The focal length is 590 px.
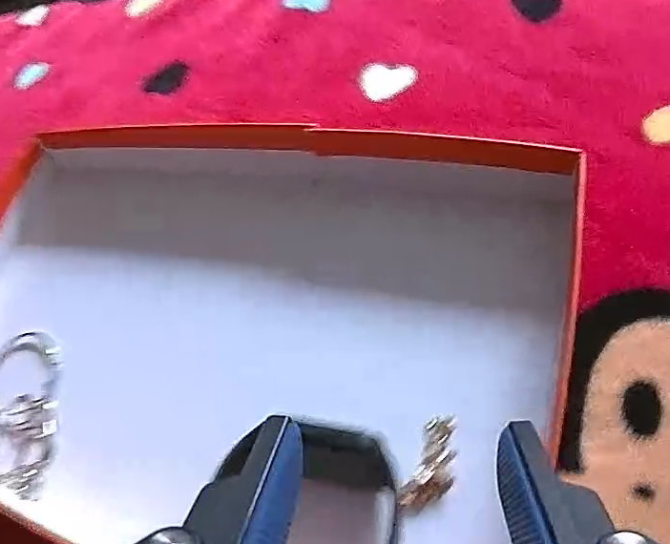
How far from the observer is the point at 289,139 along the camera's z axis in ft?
0.85

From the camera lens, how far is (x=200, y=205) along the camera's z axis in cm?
28.1

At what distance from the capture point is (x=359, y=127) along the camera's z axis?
0.29m

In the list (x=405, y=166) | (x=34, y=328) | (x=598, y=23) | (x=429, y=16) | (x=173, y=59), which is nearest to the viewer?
(x=405, y=166)

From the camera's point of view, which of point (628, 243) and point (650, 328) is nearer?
point (650, 328)

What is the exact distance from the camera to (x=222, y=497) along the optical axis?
0.09 meters

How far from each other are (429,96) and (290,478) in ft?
0.75

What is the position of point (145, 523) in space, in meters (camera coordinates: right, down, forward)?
(-0.076, 0.097, 0.206)

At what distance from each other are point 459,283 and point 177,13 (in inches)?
12.22

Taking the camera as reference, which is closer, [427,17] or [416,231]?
[416,231]

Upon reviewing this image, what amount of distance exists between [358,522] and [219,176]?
0.583 feet

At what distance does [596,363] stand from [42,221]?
29.5 cm

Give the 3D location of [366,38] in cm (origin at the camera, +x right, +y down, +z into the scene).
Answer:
(1.7, -13.8, 32.7)

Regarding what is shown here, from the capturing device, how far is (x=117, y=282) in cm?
27.1

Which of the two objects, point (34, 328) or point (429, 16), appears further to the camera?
point (429, 16)

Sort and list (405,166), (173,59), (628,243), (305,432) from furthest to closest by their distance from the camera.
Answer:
(173,59), (405,166), (628,243), (305,432)

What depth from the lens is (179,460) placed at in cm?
21.6

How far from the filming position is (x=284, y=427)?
0.11 meters

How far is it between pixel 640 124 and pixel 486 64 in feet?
0.29

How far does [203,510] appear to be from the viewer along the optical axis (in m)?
0.09

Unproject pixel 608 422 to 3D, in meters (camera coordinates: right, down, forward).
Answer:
(0.096, 0.053, 0.186)

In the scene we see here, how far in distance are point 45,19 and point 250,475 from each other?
0.52 metres

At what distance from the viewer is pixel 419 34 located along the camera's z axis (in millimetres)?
318
